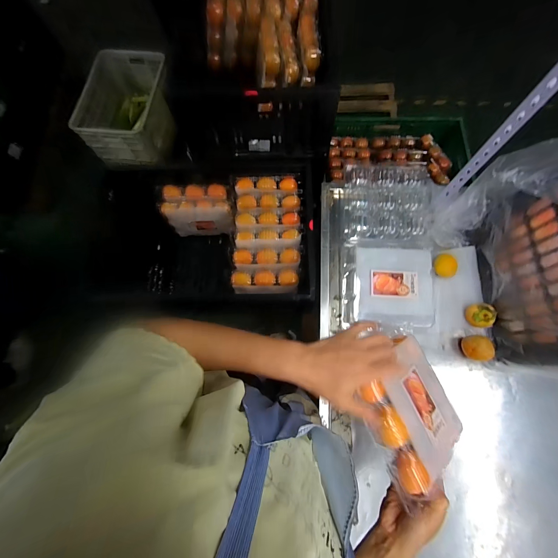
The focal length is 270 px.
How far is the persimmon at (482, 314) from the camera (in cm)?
59.2
